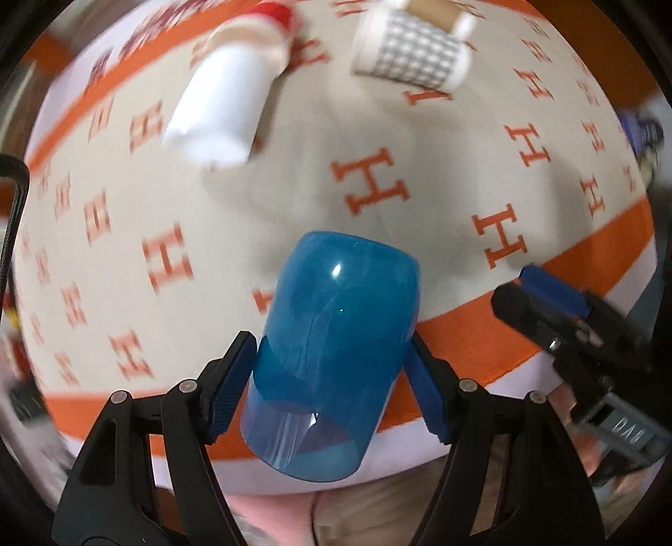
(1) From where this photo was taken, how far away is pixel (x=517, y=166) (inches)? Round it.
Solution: About 7 inches
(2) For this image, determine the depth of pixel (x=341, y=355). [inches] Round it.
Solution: About 3 inches
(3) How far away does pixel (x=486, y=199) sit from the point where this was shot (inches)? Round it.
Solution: About 7 inches
